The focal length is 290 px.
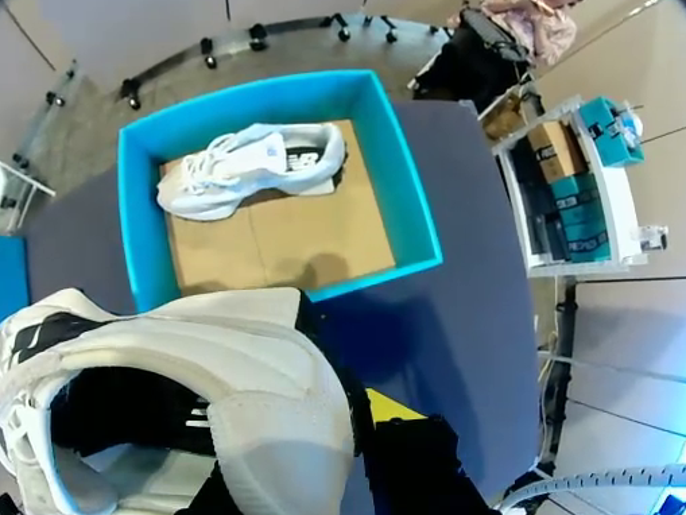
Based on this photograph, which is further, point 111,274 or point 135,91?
point 135,91

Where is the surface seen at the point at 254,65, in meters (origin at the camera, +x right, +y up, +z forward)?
(-0.495, 1.115, 1.298)

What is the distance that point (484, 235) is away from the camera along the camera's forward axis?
0.524 meters

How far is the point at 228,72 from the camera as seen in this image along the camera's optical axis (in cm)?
126.3

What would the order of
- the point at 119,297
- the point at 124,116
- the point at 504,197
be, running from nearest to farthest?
1. the point at 119,297
2. the point at 504,197
3. the point at 124,116

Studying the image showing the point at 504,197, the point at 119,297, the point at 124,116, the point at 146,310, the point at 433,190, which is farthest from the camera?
the point at 124,116

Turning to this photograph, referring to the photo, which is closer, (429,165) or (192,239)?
(192,239)

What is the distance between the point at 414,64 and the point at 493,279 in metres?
1.681

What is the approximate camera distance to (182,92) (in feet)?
3.930

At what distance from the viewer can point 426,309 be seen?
47.9 cm

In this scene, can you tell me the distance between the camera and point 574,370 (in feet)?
4.429

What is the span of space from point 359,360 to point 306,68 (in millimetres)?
1577

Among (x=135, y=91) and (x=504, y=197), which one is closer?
(x=504, y=197)

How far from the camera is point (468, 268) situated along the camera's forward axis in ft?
1.661

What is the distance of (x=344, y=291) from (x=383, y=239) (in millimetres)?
187

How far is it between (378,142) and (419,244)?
171mm

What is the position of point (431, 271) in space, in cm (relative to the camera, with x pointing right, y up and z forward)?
(15.9, -2.3, 48.9)

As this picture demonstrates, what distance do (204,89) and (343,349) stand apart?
153.5cm

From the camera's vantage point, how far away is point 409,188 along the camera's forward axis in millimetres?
364

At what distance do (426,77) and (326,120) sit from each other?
3.937ft

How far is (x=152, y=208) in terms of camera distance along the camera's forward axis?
0.356 m

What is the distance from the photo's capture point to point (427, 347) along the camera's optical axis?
472mm

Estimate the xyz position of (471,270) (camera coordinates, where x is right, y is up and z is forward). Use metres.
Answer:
(0.246, -0.020, 0.507)
